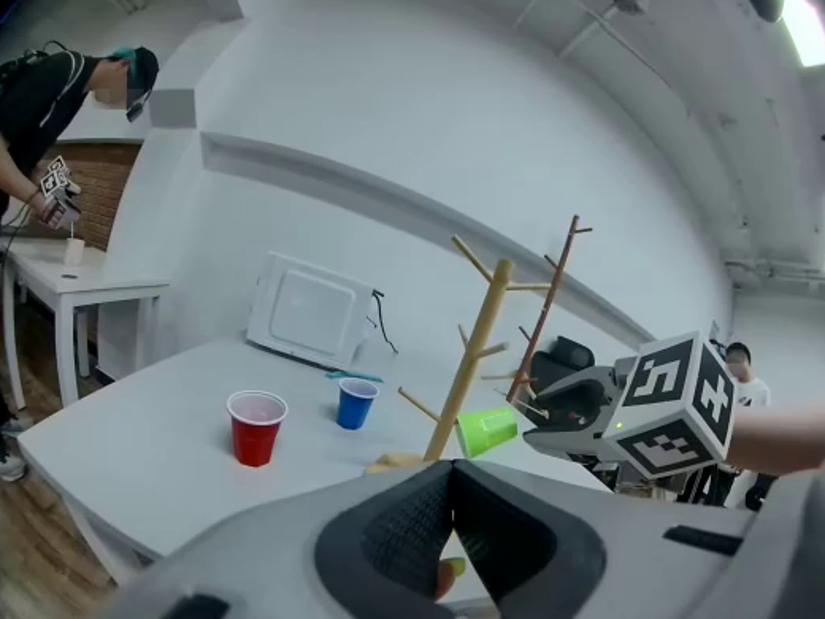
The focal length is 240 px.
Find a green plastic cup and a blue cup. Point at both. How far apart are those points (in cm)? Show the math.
Green plastic cup: pixel (483, 432), depth: about 29.8 cm
Blue cup: pixel (359, 396), depth: about 38.7 cm
Offset across the image: about 19.8 cm
Depth offset = 38.7 - 29.8 = 8.9 cm
Distance = sqrt(offset across the image^2 + depth offset^2) = sqrt(19.8^2 + 8.9^2) = 21.7 cm
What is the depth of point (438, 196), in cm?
101.6
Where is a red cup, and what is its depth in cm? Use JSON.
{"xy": [256, 415], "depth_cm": 25.9}
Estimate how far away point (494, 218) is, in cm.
110.8
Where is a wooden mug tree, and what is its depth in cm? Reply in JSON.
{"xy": [475, 346], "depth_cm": 28.8}
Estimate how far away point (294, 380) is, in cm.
48.7
